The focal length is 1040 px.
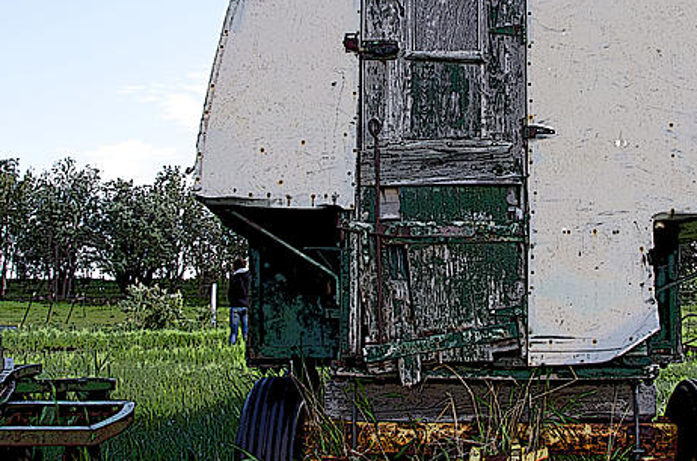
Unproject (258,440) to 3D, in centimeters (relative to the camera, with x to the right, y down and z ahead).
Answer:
(-46, 109, 559)

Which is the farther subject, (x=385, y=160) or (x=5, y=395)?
(x=5, y=395)

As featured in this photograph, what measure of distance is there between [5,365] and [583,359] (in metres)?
3.95

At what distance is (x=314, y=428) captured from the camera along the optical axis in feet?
18.4

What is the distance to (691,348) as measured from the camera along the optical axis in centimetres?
1703

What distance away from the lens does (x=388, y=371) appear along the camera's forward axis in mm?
5321

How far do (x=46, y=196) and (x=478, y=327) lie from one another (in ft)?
264

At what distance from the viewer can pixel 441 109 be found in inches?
210

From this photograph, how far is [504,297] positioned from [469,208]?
0.49 m

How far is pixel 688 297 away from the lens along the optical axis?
4502cm

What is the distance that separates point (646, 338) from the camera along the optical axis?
525 cm

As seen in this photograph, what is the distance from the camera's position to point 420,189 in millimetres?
5328

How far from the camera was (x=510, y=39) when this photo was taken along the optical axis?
5366 millimetres

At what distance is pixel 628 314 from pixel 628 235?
40 centimetres

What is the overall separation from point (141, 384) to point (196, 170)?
6639 millimetres

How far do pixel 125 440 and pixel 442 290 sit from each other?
12.2ft

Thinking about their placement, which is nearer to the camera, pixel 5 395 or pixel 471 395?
pixel 471 395

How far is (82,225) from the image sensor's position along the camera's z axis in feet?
262

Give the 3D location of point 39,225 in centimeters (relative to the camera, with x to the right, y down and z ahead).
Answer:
(-2307, -53, 8155)

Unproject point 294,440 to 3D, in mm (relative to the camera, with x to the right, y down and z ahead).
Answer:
(-271, 1101, 5612)

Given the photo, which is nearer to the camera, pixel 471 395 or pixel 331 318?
pixel 471 395
